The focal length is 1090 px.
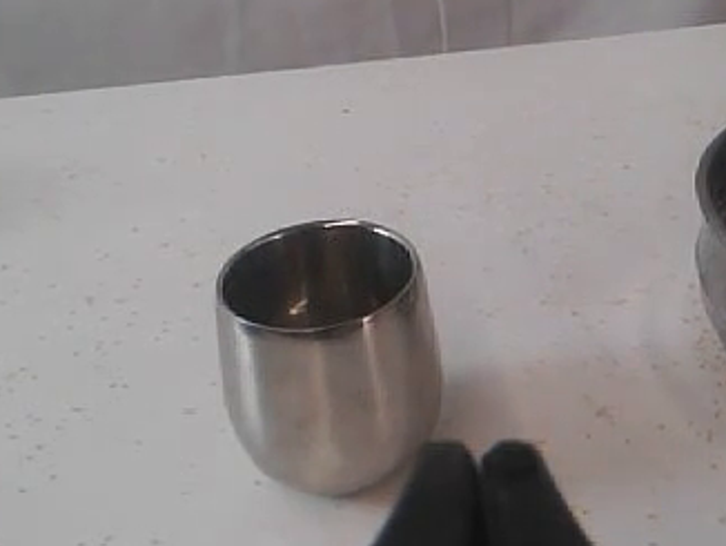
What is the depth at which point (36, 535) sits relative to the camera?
0.38m

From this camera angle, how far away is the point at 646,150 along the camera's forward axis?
57.9cm

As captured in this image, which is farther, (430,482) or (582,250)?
(582,250)

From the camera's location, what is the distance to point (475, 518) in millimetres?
98

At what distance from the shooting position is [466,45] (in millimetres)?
808

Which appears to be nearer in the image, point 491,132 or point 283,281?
point 283,281

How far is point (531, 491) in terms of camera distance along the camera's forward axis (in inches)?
4.03

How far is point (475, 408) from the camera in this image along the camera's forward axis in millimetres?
410

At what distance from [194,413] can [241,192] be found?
0.18m

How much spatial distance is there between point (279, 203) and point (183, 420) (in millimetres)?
171

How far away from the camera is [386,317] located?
340mm

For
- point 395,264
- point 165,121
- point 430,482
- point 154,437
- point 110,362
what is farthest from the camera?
point 165,121

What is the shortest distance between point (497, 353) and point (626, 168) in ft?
0.57

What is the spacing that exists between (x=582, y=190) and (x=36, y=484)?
29.0 cm

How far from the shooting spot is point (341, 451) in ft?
1.18

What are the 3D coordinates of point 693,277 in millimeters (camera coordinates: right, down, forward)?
(145, 2, 471)

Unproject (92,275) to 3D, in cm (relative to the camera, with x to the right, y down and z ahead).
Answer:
(-12.5, 0.1, 52.6)

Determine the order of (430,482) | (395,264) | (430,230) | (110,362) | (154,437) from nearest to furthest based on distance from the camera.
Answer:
(430,482) < (395,264) < (154,437) < (110,362) < (430,230)

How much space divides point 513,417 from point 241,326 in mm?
118

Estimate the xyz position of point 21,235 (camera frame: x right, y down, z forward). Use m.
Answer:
(-0.170, -0.019, 0.569)

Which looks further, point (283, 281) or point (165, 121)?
point (165, 121)

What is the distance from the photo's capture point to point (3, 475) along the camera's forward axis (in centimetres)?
41.2

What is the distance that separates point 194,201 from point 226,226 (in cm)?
3.5
